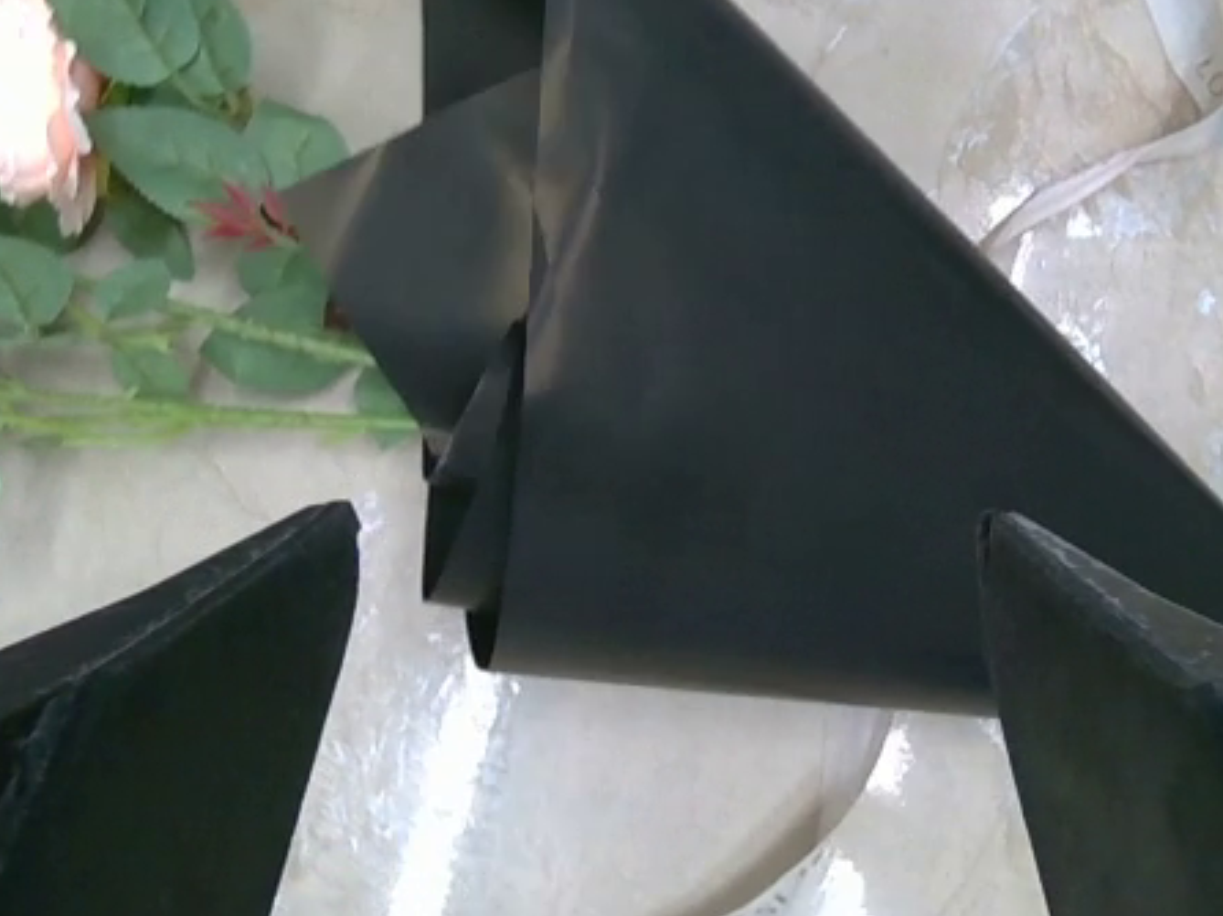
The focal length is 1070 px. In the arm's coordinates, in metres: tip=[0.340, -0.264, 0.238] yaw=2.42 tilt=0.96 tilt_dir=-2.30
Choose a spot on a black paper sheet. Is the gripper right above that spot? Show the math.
Black paper sheet: at (725, 388)
Where the gripper would land: (675, 510)
Offset right in the picture ≈ 0.013 m
Offset up in the picture ≈ 0.032 m
Picture right, in the arm's axes = (cos(yaw), sin(yaw)) = (cos(2.42), sin(2.42)) = (-0.751, 0.661)
Picture up, in the arm's axes = (-sin(yaw), cos(yaw)) = (-0.661, -0.751)
Move = offset right × picture right + offset up × picture up = 0.013 × (-0.751, 0.661) + 0.032 × (-0.661, -0.751) = (-0.031, -0.015) m
New position = tip + move = (0.340, -0.264) + (-0.031, -0.015) = (0.309, -0.279) m
Distance to move = √((-0.031)² + (-0.015)²) = 0.034 m
Lined up (within 0.02 m)? 0.034 ≥ 0.02, so no
